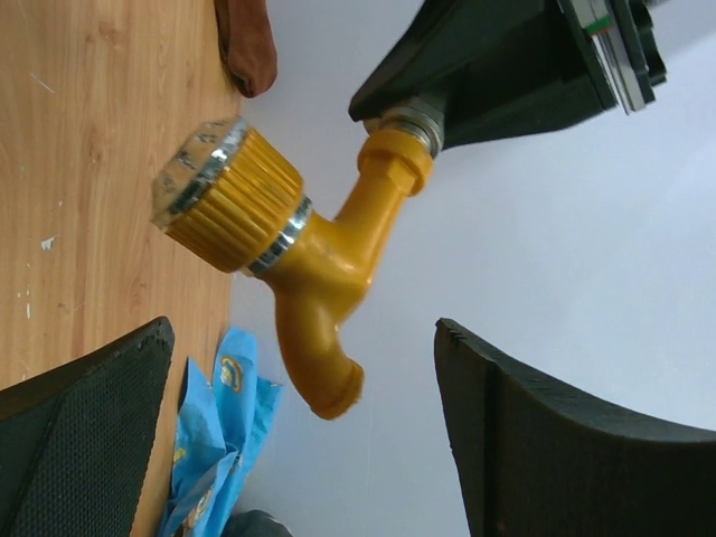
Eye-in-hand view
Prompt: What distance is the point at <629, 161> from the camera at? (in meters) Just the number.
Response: 0.778

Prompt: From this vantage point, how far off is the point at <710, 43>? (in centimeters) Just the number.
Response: 78.2

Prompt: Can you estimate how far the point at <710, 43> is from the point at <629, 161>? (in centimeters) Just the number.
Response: 22.3

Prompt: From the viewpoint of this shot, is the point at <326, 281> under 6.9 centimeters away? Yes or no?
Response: no

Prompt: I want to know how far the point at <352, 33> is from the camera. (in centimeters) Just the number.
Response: 75.6

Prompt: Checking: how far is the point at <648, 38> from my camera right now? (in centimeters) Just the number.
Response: 17.0

